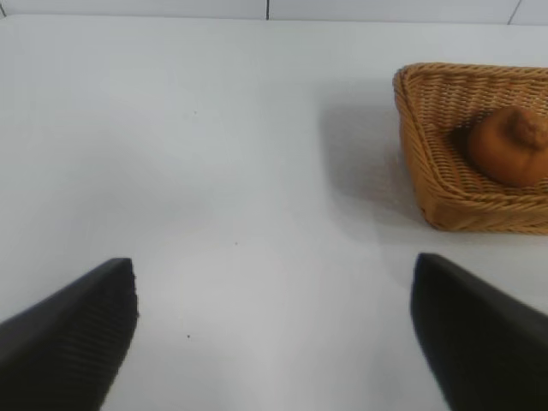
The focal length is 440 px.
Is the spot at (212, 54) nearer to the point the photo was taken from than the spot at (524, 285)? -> Nope
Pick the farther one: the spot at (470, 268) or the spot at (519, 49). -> The spot at (519, 49)
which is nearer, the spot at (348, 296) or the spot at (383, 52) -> The spot at (348, 296)
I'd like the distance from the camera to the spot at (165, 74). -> Roughly 58.5 centimeters
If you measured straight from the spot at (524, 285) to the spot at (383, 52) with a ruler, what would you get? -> Roughly 38.9 centimeters
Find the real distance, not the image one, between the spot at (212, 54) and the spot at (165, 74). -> Roughly 7.8 centimeters
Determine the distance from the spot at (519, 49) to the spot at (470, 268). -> Roughly 44.9 centimeters
